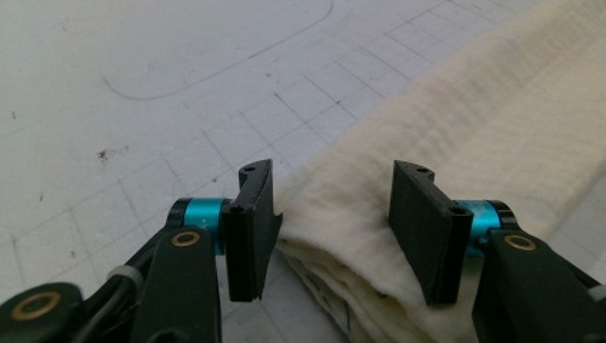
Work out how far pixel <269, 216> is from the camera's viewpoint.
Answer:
8.7 cm.
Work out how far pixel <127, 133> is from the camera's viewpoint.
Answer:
14.2 cm.
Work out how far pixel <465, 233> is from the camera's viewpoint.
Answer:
7.0 cm.
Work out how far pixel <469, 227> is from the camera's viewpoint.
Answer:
7.0 cm.
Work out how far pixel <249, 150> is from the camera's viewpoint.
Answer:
13.5 cm.
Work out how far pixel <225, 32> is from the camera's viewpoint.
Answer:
18.3 cm.
